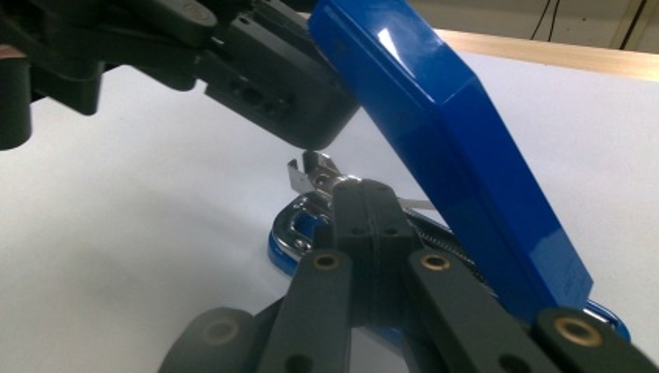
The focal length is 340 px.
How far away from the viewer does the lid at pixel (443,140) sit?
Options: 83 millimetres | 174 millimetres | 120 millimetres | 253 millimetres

83 millimetres

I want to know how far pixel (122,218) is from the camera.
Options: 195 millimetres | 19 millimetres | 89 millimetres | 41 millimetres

195 millimetres

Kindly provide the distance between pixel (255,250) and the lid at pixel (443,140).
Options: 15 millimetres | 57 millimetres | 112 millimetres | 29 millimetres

112 millimetres

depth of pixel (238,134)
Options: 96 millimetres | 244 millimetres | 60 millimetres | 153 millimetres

244 millimetres

